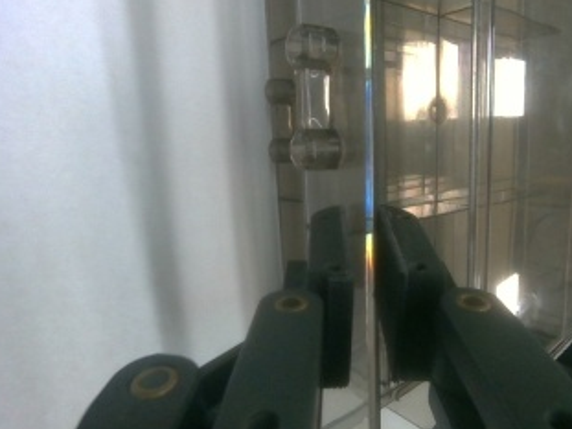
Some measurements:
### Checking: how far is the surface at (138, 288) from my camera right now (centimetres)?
Roughly 16.8 centimetres.

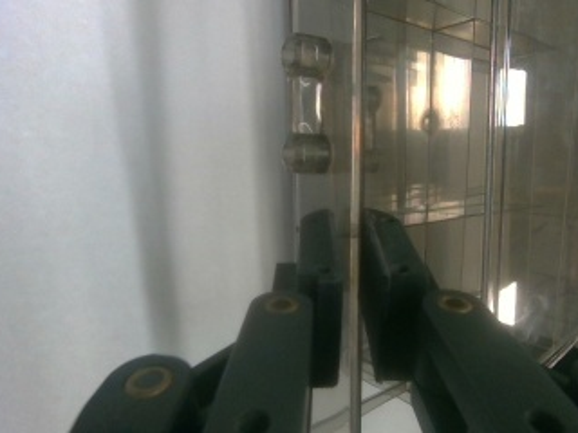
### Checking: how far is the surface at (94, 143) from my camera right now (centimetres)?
Roughly 15.2 centimetres.

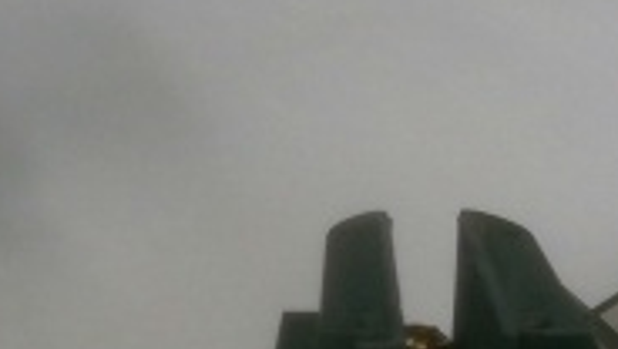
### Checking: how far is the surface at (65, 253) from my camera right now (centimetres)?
Roughly 26.4 centimetres.

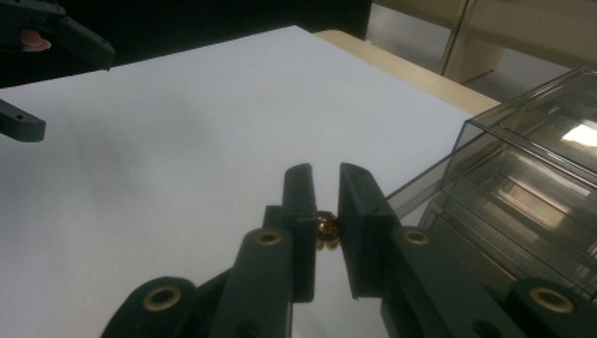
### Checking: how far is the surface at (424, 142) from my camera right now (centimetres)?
Roughly 31.4 centimetres.

